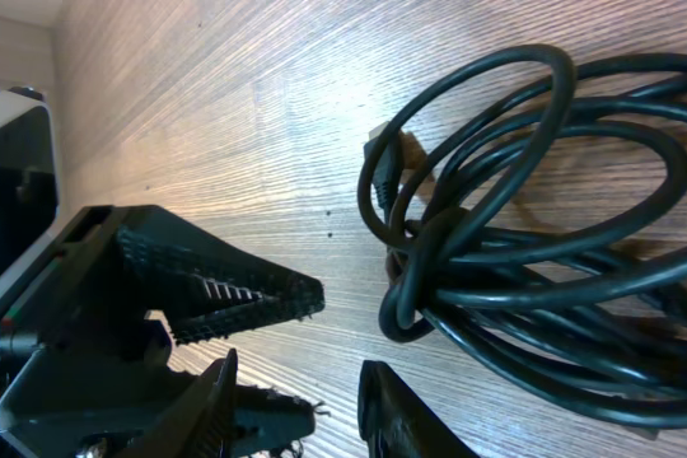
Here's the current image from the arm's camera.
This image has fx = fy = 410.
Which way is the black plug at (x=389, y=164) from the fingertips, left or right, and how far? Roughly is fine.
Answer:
About 4 centimetres to the right.
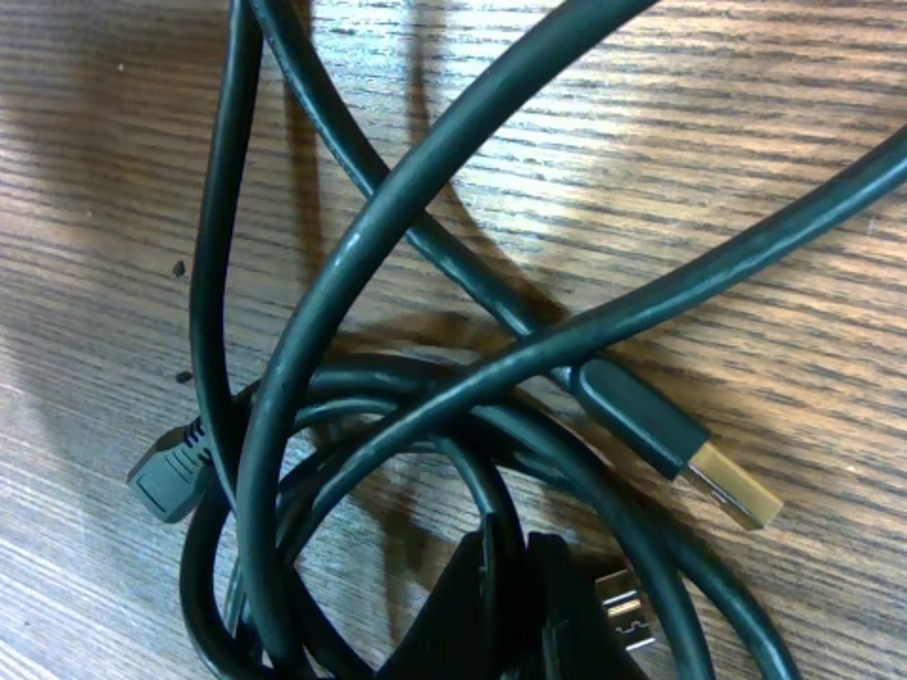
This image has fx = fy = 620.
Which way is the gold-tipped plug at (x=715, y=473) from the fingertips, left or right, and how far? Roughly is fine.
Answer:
About 3 centimetres to the right.
